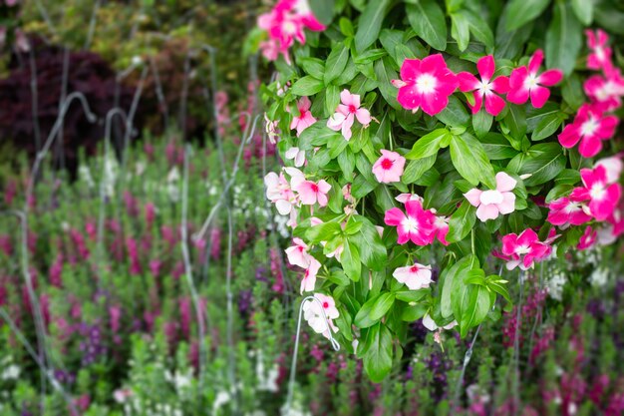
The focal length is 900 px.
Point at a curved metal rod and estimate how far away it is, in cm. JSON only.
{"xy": [297, 347], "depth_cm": 94.8}
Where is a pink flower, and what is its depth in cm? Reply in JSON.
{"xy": [426, 84], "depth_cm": 64.5}
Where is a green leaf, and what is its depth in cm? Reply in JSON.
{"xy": [451, 281], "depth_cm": 71.7}
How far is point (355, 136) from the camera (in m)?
0.702
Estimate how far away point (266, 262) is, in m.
0.976
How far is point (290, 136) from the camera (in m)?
0.765
